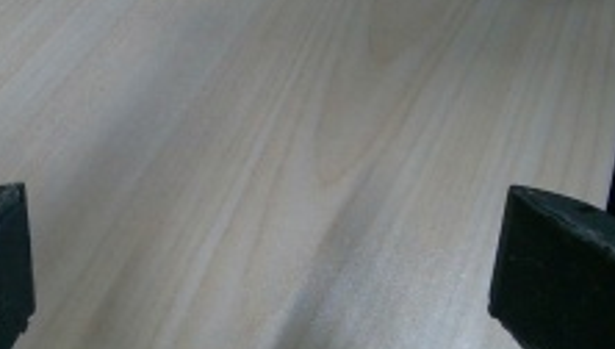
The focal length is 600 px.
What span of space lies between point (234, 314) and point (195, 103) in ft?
0.176

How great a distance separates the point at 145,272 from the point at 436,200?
0.242 feet

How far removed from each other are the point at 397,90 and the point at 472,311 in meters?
0.061

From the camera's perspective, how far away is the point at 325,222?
0.144 m

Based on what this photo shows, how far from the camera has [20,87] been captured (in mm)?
138

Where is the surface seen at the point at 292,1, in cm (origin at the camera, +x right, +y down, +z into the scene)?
(-0.5, -4.9, 17.3)

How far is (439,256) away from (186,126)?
6.8cm

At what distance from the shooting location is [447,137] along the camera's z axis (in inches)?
6.53

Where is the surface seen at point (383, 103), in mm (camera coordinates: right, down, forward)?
(19, -19, 165)

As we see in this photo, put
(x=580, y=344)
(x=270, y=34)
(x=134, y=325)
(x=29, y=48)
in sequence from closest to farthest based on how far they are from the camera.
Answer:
(x=580, y=344)
(x=134, y=325)
(x=29, y=48)
(x=270, y=34)

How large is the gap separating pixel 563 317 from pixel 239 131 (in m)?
0.086

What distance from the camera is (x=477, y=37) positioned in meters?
0.186

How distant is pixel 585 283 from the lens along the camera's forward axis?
0.083 metres

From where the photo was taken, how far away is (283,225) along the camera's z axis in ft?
0.462

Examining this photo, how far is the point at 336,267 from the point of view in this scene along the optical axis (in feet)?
0.458

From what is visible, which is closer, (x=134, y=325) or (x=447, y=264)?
(x=134, y=325)

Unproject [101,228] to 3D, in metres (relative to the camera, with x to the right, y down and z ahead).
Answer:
(-0.046, 0.012, 0.128)

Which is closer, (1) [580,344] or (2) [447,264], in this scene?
(1) [580,344]

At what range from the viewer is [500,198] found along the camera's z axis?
0.161 meters

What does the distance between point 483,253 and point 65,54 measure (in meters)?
0.114

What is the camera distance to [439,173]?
0.160m

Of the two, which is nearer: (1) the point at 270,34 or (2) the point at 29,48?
(2) the point at 29,48

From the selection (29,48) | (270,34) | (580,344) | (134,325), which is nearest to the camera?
(580,344)
